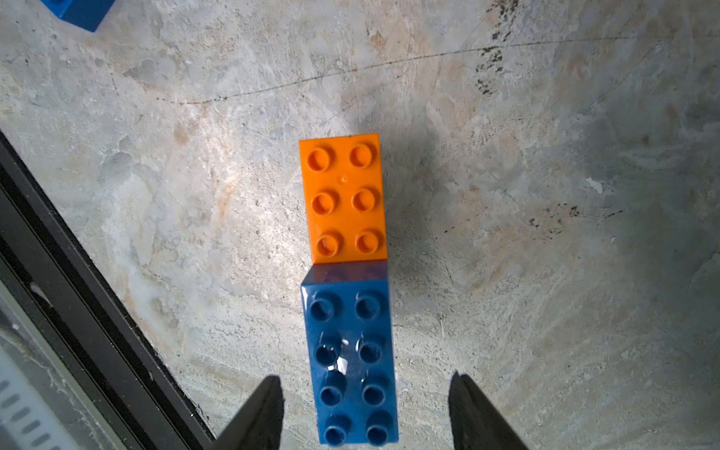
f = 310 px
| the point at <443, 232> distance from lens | 7.3 in |
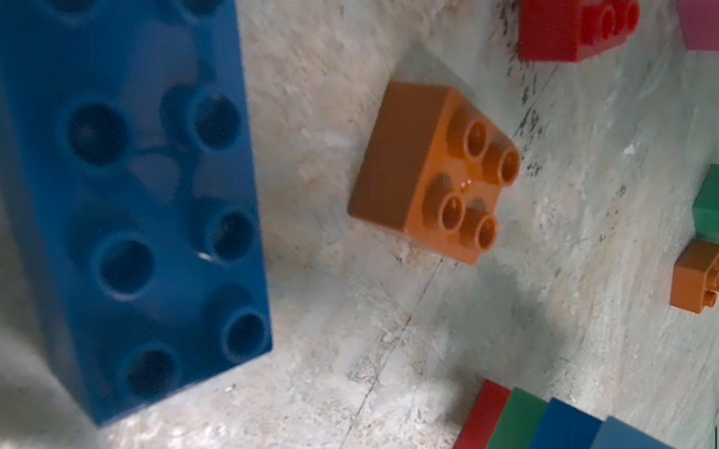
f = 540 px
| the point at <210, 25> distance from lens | 3.1 in |
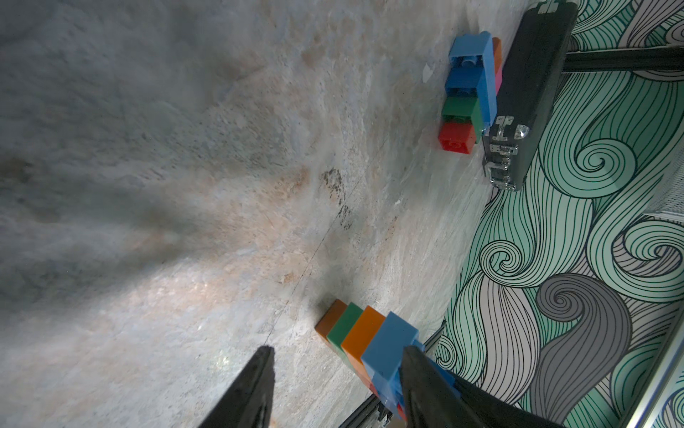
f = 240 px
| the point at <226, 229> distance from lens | 4.6 in |
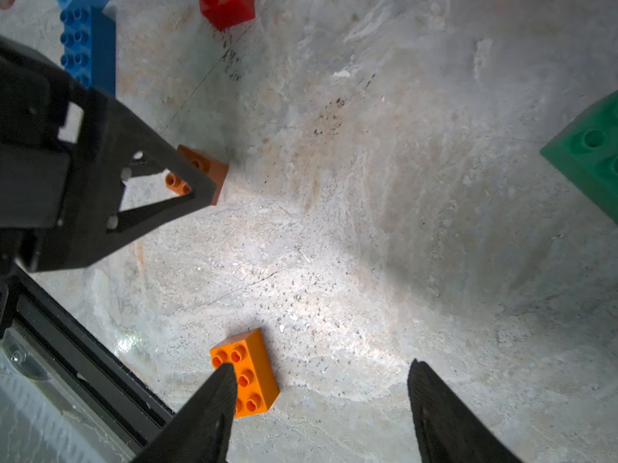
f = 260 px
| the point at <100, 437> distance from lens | 9.9 in |
